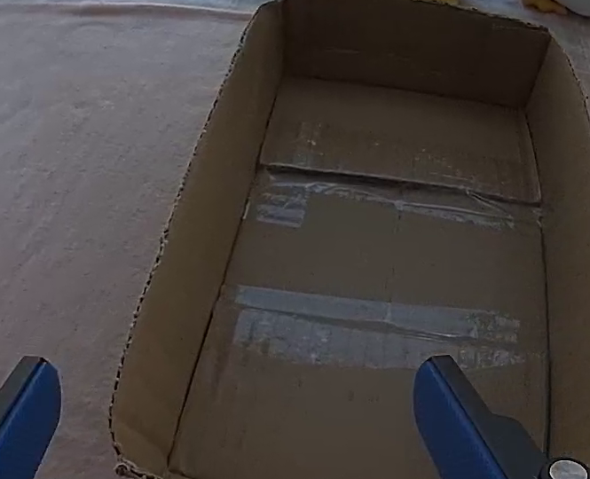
(1) How much distance separates the camera from the bare cardboard box at (x=578, y=125), in cm?
Solution: 23.3 centimeters
(2) How much distance separates the camera from the spot at pixel (x=404, y=84), in cm?
Solution: 32.1 centimeters
(3) How much distance separates the camera from the spot at pixel (x=372, y=251), in cm?
Solution: 25.7 centimeters
(4) How much distance separates the camera from the spot at pixel (x=28, y=318), in cm?
Solution: 24.0 centimeters
(5) How much distance separates the camera from the spot at pixel (x=410, y=81), in cm?
Solution: 31.8 centimeters
(6) How much distance separates the camera from the spot at pixel (x=271, y=318), in cm?
Solution: 23.7 centimeters
(7) If you stretched a string from the spot at pixel (x=271, y=318) straight to the bare cardboard box at (x=578, y=125), how long would it be, in cm?
Solution: 17.1 centimeters
(8) depth from camera for the spot at pixel (x=180, y=377)
(Unit: cm)
Solution: 20.7 centimeters
